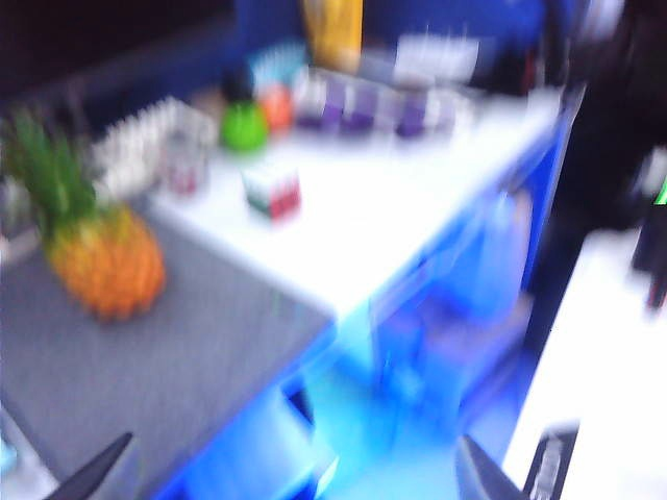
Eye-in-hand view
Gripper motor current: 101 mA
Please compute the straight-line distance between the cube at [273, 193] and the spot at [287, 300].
17.9 cm.
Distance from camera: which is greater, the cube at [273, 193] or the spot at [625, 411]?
The cube at [273, 193].
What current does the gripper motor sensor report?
101 mA
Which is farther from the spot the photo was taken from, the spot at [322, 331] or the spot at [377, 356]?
The spot at [377, 356].
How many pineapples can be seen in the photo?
There is one pineapple.
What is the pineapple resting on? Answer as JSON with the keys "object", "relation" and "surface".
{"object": "pineapple", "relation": "on", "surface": "dark grey surface"}
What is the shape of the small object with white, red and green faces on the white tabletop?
A cube
